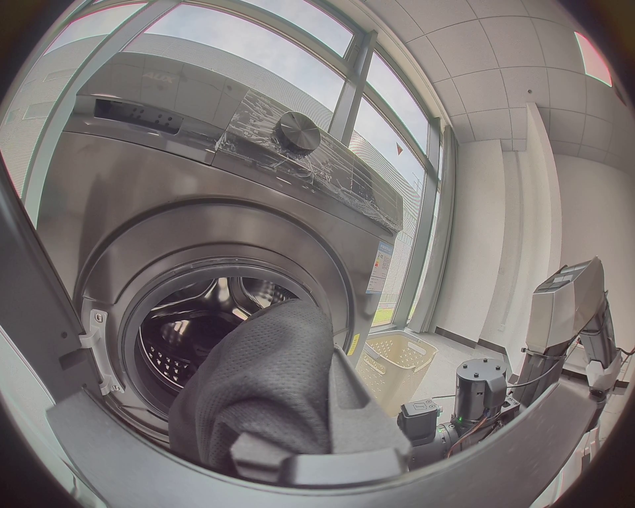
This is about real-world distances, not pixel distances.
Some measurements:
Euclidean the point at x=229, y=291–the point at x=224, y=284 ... 2.5 centimetres
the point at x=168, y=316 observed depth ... 36.5 centimetres
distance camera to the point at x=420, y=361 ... 71.8 centimetres
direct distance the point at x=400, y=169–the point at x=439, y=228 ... 86.1 centimetres
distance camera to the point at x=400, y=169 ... 140.7 centimetres
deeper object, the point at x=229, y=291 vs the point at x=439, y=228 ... the point at x=439, y=228
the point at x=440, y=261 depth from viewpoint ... 168.0 centimetres
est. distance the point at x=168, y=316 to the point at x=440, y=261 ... 221.8 centimetres
